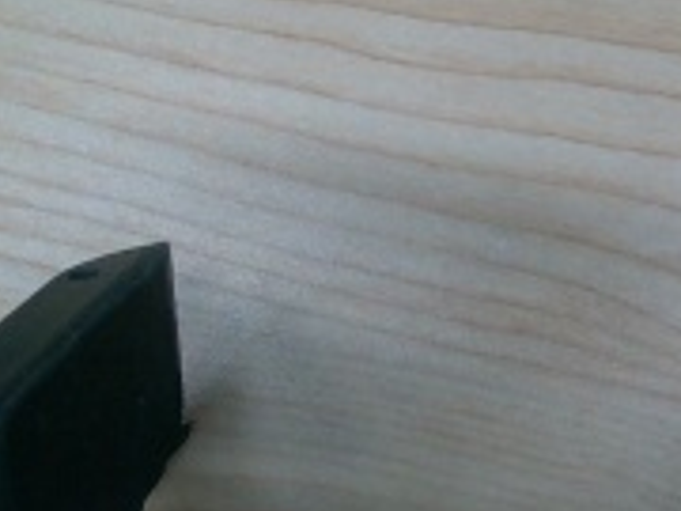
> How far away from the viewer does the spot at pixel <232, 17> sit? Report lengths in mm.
~134 millimeters
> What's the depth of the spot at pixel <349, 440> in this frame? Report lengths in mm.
~100 millimeters
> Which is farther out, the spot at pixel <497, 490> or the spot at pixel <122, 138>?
The spot at pixel <122, 138>
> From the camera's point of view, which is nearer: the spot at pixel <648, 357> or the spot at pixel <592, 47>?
The spot at pixel <648, 357>
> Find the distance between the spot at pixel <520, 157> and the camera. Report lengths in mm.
~116 millimeters
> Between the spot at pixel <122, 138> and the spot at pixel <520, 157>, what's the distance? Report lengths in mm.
~58 millimeters
